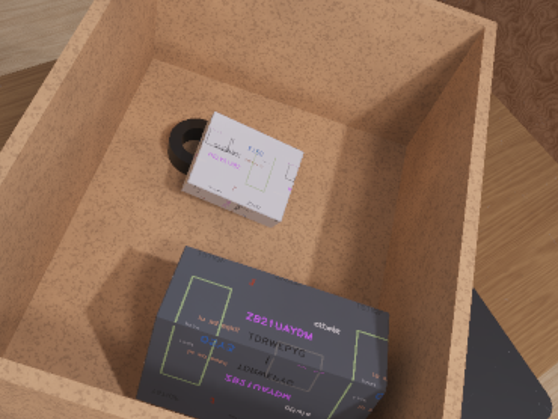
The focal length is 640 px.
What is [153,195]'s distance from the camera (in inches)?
22.90

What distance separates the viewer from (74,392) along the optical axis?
1.043 ft

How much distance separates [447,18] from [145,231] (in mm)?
314

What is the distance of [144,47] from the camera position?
0.610 metres

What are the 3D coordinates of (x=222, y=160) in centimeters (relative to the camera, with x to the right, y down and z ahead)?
(-4.9, -4.2, 55.9)

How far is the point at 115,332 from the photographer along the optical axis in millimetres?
508

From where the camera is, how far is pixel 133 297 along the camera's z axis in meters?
0.527

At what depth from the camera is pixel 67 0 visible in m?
1.764

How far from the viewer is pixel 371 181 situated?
64.6cm

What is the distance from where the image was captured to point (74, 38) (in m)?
0.438

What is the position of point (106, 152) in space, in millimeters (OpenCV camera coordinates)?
(-160, -52, 594)

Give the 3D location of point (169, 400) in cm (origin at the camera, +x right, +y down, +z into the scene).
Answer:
(-7.9, 13.8, 45.9)

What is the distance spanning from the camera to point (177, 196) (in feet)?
1.924
